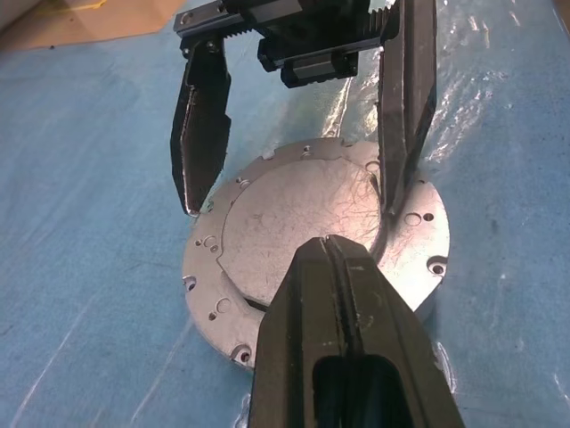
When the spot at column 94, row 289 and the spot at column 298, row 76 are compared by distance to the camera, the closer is the spot at column 298, row 76.
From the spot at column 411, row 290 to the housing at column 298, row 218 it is 48 millimetres.
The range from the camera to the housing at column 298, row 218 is 136 millimetres.
